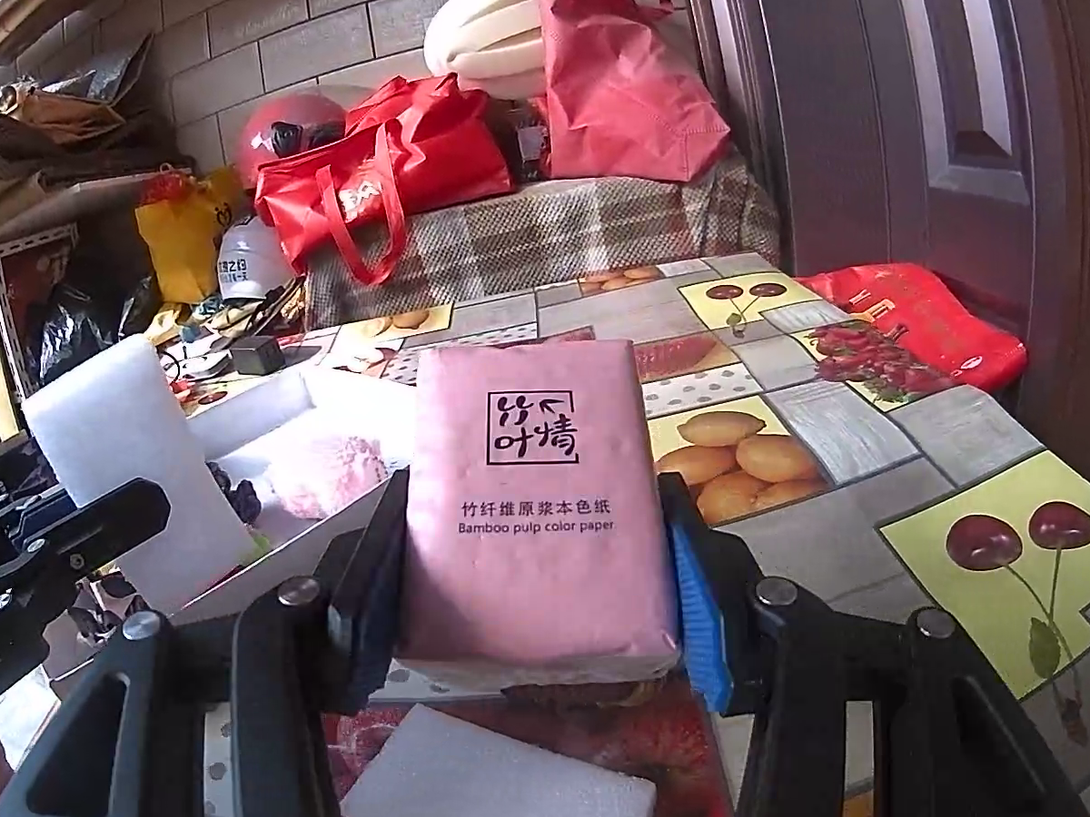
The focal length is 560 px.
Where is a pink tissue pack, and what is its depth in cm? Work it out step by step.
Position in the image: (536, 497)
Edges: (407, 512), (657, 498)
Size in the image = √((657 - 407)² + (512 - 498)²) = 250 px
Actual size ≈ 4.7 cm
Depth = focal length · actual size / size in the image = 560 · 4.7 / 250 = 10.5 cm
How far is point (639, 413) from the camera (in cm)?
11.6
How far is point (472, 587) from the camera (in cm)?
9.2
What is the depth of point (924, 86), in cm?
57.1
